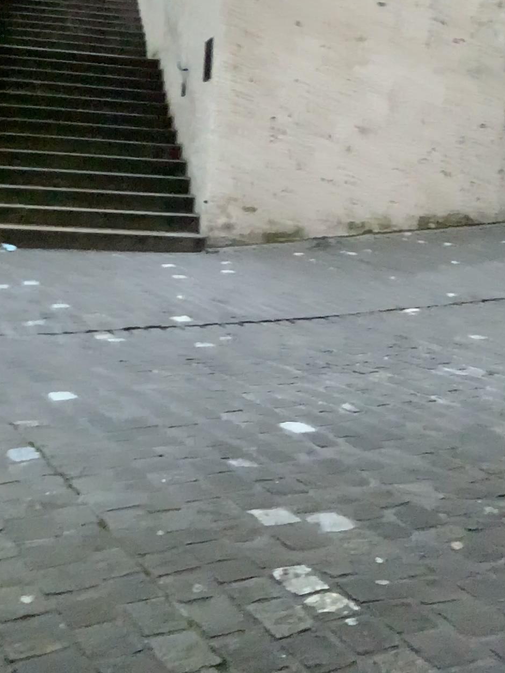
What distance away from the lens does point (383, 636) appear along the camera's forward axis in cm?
151

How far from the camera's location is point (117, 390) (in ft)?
9.60

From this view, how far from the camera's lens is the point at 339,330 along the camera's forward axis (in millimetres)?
4219

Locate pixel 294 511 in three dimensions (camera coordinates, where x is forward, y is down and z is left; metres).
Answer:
(2.00, 0.40, -0.09)

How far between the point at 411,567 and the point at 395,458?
0.65 meters

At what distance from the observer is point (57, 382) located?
9.82ft

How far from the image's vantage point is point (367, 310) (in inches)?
189

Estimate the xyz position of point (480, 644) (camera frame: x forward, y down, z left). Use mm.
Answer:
(1520, 514, -380)

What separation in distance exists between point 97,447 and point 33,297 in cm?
265

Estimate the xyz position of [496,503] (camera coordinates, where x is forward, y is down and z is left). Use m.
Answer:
(2.15, 0.40, -0.58)

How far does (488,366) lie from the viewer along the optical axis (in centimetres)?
361

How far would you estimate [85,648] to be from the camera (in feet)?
4.56

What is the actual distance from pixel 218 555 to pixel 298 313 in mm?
2913

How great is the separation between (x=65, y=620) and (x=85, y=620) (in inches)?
1.3

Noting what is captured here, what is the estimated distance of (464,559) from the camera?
72.2 inches

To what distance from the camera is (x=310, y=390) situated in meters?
3.07
